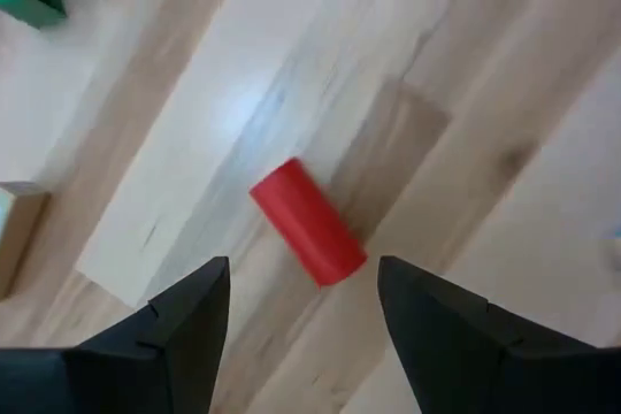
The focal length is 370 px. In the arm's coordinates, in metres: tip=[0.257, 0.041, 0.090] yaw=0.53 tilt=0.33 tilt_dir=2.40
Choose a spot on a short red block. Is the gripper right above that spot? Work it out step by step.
Short red block: pixel (307, 221)
Spot straight below the gripper: (305, 247)
Gap right in the picture ≈ 0.001 m
Gap up in the picture ≈ 0.012 m
Picture right, in the arm's axes = (cos(yaw), sin(yaw)) = (cos(0.53), sin(0.53)) = (0.863, 0.506)
Picture up, in the arm's axes = (-sin(yaw), cos(yaw)) = (-0.506, 0.863)
Move = gap right * picture right + gap up * picture up = 0.001 * (0.863, 0.506) + 0.012 * (-0.506, 0.863) = (-0.005, 0.011) m
New position = tip + move = (0.257, 0.041) + (-0.005, 0.011) = (0.252, 0.052) m
Distance to move = sqrt((-0.005)^2 + 0.011^2) = 0.012 m
Lined up (within 0.02 m)? 0.012 < 0.02, so yes
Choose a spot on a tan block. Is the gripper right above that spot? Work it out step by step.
Tan block: pixel (0, 244)
Spot straight below the gripper: (305, 247)
Gap right in the picture ≈ -0.166 m
Gap up in the picture ≈ -0.001 m
Picture right, in the arm's axes = (cos(yaw), sin(yaw)) = (cos(0.53), sin(0.53)) = (0.863, 0.506)
Picture up, in the arm's axes = (-sin(yaw), cos(yaw)) = (-0.506, 0.863)
Move = gap right * picture right + gap up * picture up = -0.166 * (0.863, 0.506) + (-0.001) * (-0.506, 0.863) = (-0.143, -0.085) m
New position = tip + move = (0.257, 0.041) + (-0.143, -0.085) = (0.114, -0.044) m
Distance to move = sqrt((-0.143)^2 + (-0.085)^2) = 0.166 m
Lined up (within 0.02 m)? 0.166 >= 0.02, so no
